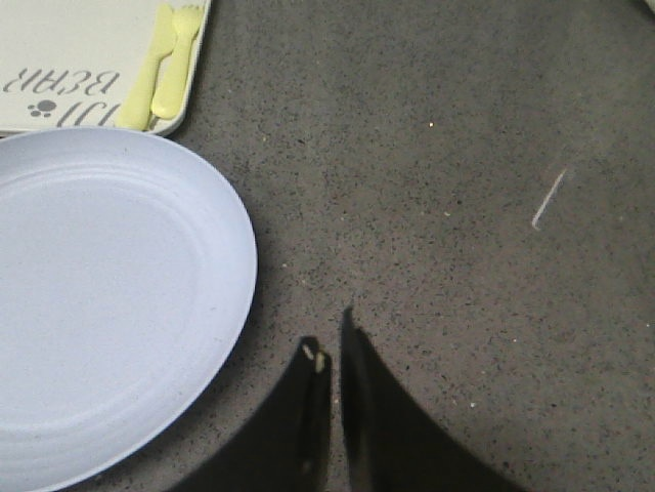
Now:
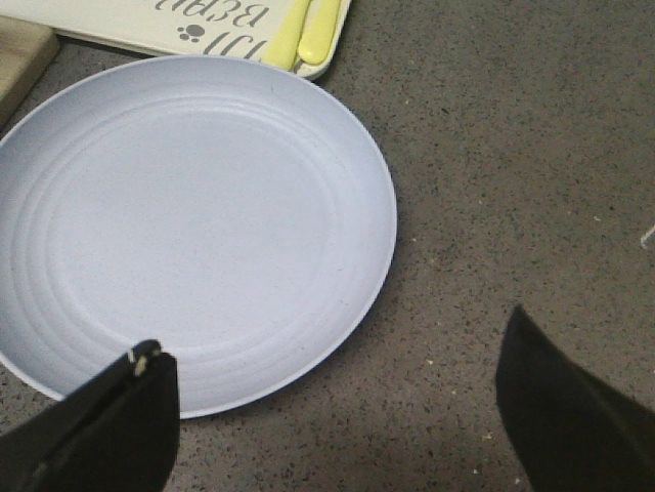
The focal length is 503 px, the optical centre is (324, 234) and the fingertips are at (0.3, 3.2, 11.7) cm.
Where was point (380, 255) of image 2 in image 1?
[245, 287]
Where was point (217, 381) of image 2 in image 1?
[96, 445]
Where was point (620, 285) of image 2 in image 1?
[475, 269]
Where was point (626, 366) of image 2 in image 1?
[489, 341]
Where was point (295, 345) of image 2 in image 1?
[173, 392]
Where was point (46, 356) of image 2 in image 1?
out of view
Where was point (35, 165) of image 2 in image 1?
out of view
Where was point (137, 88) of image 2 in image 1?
out of view
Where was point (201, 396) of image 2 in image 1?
[78, 463]
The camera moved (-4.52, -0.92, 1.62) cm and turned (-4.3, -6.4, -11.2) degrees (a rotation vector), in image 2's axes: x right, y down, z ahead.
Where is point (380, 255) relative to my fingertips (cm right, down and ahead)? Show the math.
Match in image 1: (245, 287)
Lens distortion: small
Without the rotation = (245, 287) rotated by (4.3, 6.4, 11.2) degrees = (297, 238)
Shift in x = 297 - 380 = -83 px
Pixels from centre = 297 - 324 = -27 px
Depth = (focal length * move right - pixels from centre * move ahead) / shift = (503 * (-4.52) - (-27) * 1.62) / (-83) = (-2273.56 - (-43.74)) / (-83) = -2229.82 / (-83) = 26.9 cm
Right of the camera = (x - centre x) * depth / focal length = (380 - 324) * 26.9 / 503 = 3.0 cm
Down from the camera = (y - centre y) * depth / focal length = (255 - 234) * 26.9 / 503 = 1.1 cm
Offset = (right, down, depth) - fingertips = (3.0, 1.1, 26.9) - (0.3, 3.2, 11.7) = (2.7, -2.1, 15.2) cm
Between the fingers? no
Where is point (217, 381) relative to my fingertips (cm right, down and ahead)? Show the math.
Match in image 1: (96, 445)
Lens distortion: small
Without the rotation = (96, 445) rotated by (4.3, 6.4, 11.2) degrees = (135, 354)
Shift in x = 135 - 217 = -82 px
Pixels from centre = 135 - 324 = -189 px
Depth = (focal length * move right - pixels from centre * move ahead) / shift = (503 * (-4.52) - (-189) * 1.62) / (-82) = (-2273.56 - (-306.18)) / (-82) = -1967.38 / (-82) = 24.0 cm
Right of the camera = (x - centre x) * depth / focal length = (217 - 324) * 24.0 / 503 = -5.1 cm
Down from the camera = (y - centre y) * depth / focal length = (381 - 234) * 24.0 / 503 = 7.0 cm
Offset = (right, down, depth) - fingertips = (-5.1, 7.0, 24.0) - (0.3, 3.2, 11.7) = (-5.4, 3.8, 12.3) cm
Between the fingers? no
